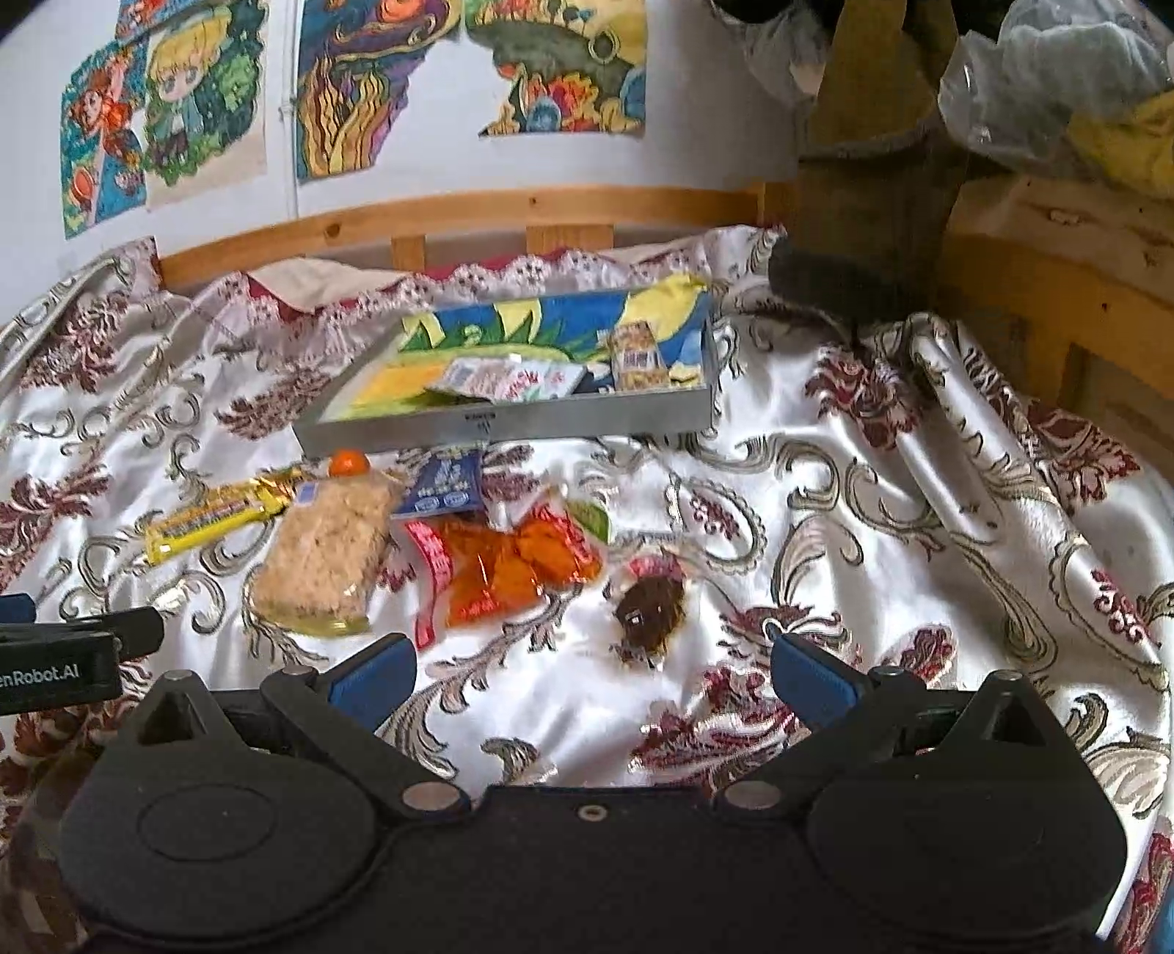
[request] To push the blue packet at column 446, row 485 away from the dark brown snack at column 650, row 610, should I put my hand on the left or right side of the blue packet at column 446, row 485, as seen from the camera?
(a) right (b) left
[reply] a
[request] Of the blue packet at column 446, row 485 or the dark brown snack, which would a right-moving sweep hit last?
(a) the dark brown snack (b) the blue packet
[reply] a
